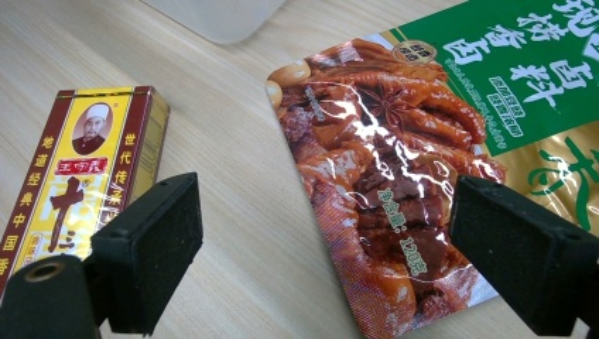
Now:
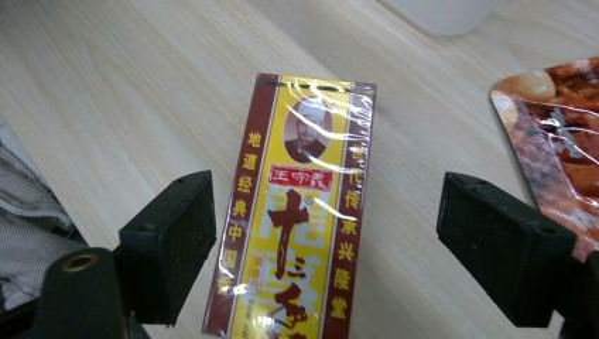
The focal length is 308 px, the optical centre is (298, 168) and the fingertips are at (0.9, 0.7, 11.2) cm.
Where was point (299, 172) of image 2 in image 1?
[81, 162]
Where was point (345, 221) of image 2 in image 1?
[113, 194]
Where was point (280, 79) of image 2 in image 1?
[76, 92]
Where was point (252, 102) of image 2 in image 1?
[50, 114]
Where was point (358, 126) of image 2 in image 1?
[133, 119]
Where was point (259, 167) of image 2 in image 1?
[48, 163]
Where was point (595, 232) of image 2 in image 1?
[336, 178]
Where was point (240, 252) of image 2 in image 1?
[21, 235]
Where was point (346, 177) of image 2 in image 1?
[118, 160]
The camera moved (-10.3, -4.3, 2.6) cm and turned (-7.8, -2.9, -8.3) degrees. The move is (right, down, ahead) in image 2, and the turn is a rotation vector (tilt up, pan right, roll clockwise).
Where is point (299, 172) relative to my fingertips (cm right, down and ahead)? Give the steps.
In image 1: (81, 162)
Lens distortion: small
Corrected for the turn = (81, 162) rotated by (7.8, 2.9, 8.3) degrees = (106, 91)
Shift in x = 106 - 299 = -193 px
Pixels from centre = 106 - 298 = -192 px
Depth = (focal length * move right - pixels from centre * move ahead) / shift = (308 * (-10.3) - (-192) * 2.6) / (-193) = (-3172.4 - (-499.2)) / (-193) = -2673.2 / (-193) = 13.9 cm
Right of the camera = (x - centre x) * depth / focal length = (299 - 298) * 13.9 / 308 = 0.0 cm
Down from the camera = (y - centre y) * depth / focal length = (172 - 168) * 13.9 / 308 = 0.2 cm
Offset = (right, down, depth) - fingertips = (0.0, 0.2, 13.9) - (0.9, 0.7, 11.2) = (-0.9, -0.5, 2.7) cm
Between the fingers? no
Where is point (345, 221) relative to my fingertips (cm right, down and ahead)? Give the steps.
In image 1: (113, 194)
Lens distortion: small
Corrected for the turn = (113, 194) rotated by (7.8, 2.9, 8.3) degrees = (134, 127)
Shift in x = 134 - 345 = -211 px
Pixels from centre = 134 - 298 = -164 px
Depth = (focal length * move right - pixels from centre * move ahead) / shift = (308 * (-10.3) - (-164) * 2.6) / (-211) = (-3172.4 - (-426.4)) / (-211) = -2746 / (-211) = 13.0 cm
Right of the camera = (x - centre x) * depth / focal length = (345 - 298) * 13.0 / 308 = 2.0 cm
Down from the camera = (y - centre y) * depth / focal length = (221 - 168) * 13.0 / 308 = 2.2 cm
Offset = (right, down, depth) - fingertips = (2.0, 2.2, 13.0) - (0.9, 0.7, 11.2) = (1.1, 1.5, 1.8) cm
Between the fingers? no
